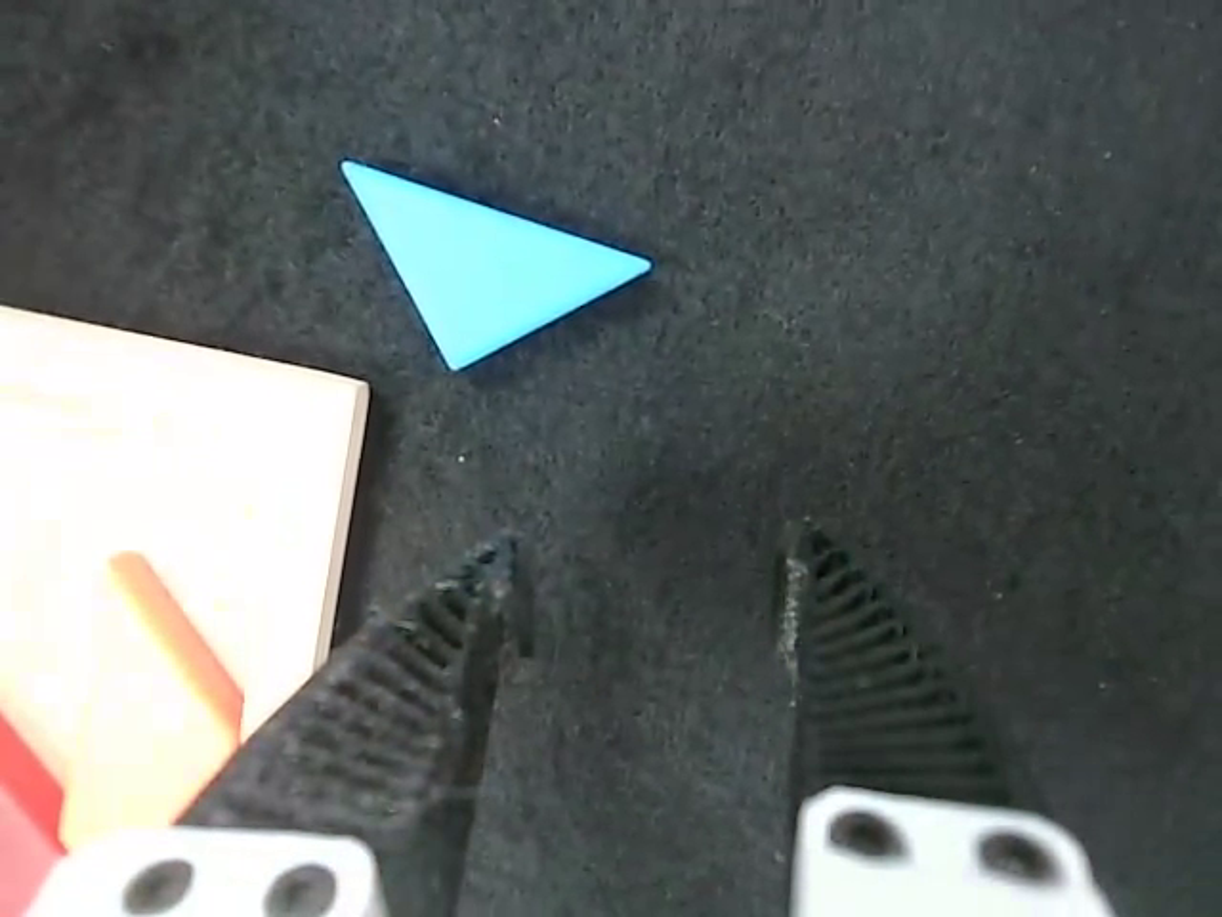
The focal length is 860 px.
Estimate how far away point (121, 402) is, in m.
0.137
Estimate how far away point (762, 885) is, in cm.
15.4
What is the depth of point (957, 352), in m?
0.142
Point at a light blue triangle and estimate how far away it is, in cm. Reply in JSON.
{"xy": [485, 266], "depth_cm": 12.9}
